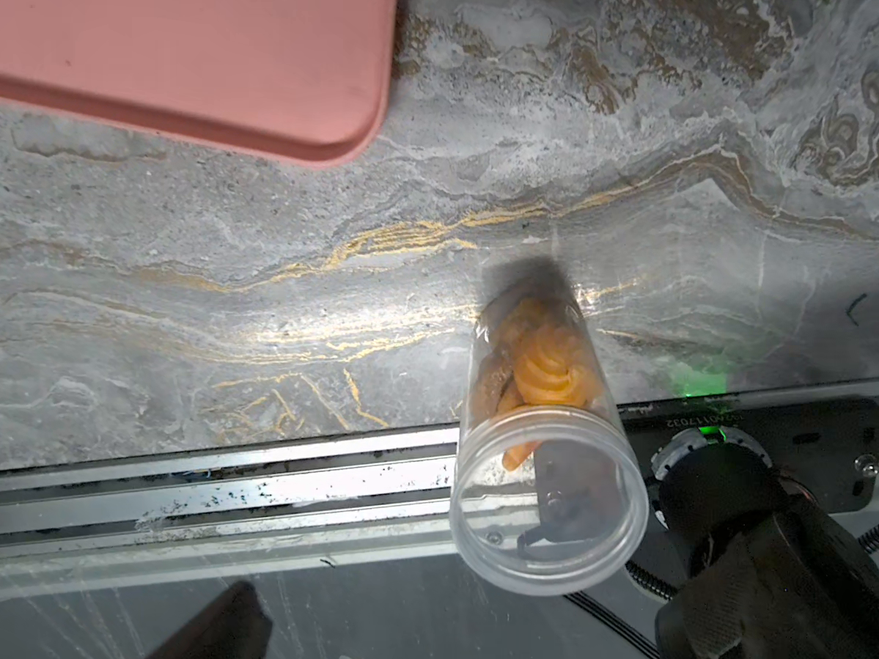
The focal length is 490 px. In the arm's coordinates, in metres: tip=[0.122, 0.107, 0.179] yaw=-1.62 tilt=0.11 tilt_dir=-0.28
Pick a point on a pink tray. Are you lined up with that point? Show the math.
Pink tray: at (201, 20)
Spot straight below the gripper: (506, 371)
Error right in the image ≈ -0.128 m
Error up in the image ≈ 0.123 m
Image right, in the arm's axes = (cos(yaw), sin(yaw)) = (cos(-1.62), sin(-1.62)) = (-0.049, -0.999)
Image up, in the arm's axes = (-sin(yaw), cos(yaw)) = (0.999, -0.049)
Move = error right × image right + error up × image up = -0.128 × (-0.049, -0.999) + 0.123 × (0.999, -0.049) = (0.129, 0.122) m
New position = tip + move = (0.122, 0.107) + (0.129, 0.122) = (0.251, 0.229) m
Distance to move = √(0.129² + 0.122²) = 0.178 m
Lined up (within 0.02 m)? 0.178 ≥ 0.02, so no
